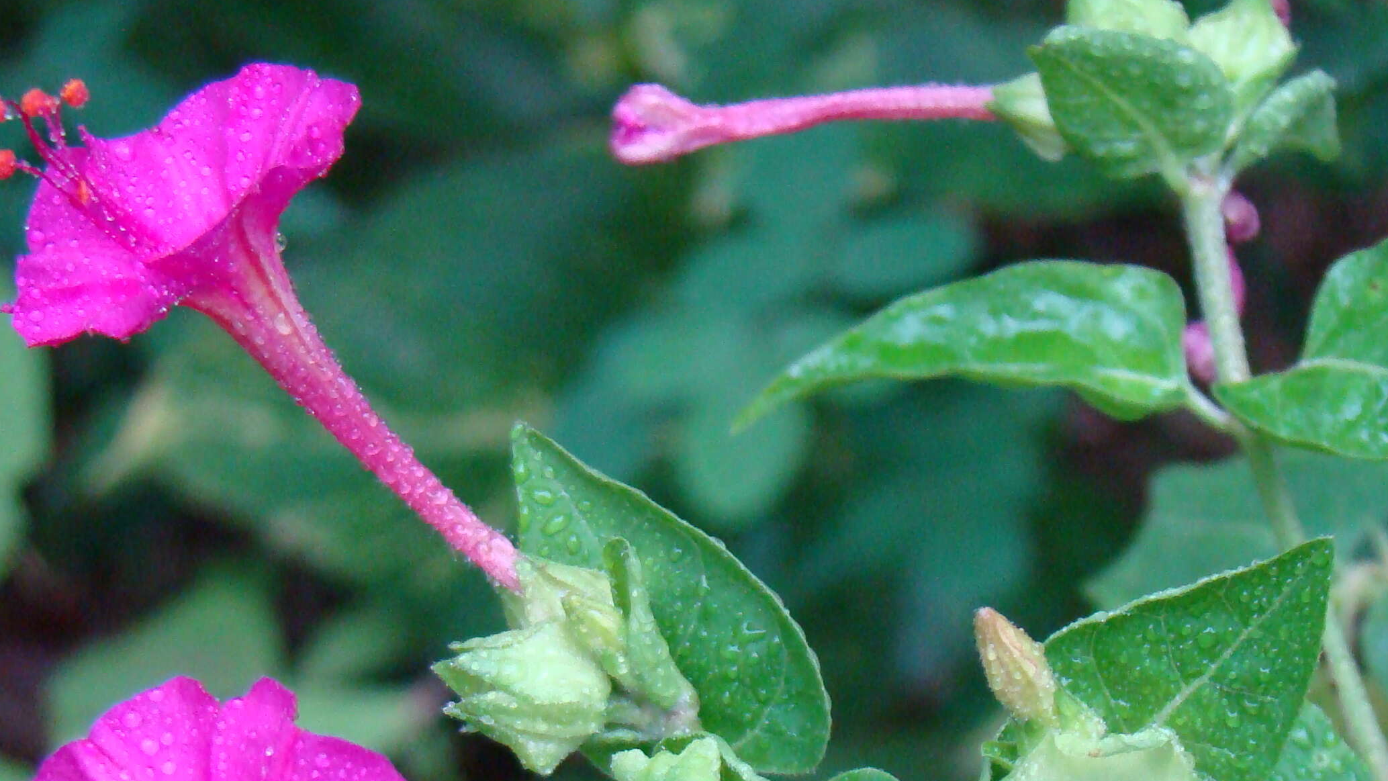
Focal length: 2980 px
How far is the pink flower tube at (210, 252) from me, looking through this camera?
Around 6.8 inches.
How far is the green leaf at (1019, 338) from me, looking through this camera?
Around 7.0 inches.
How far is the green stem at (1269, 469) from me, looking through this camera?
Around 7.3 inches.
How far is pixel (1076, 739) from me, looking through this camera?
Around 6.2 inches.
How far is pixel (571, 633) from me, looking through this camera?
Around 6.5 inches.
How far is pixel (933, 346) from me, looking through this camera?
Around 6.9 inches.
